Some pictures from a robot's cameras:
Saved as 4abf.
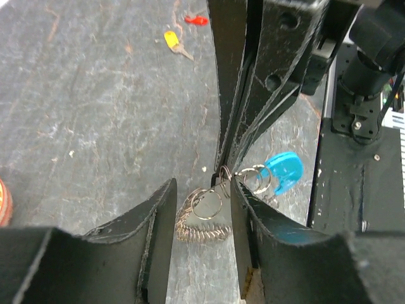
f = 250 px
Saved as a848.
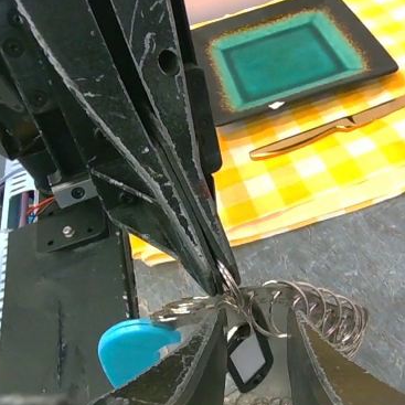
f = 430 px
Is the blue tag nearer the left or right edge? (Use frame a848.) left
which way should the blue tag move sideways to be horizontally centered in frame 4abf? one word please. left
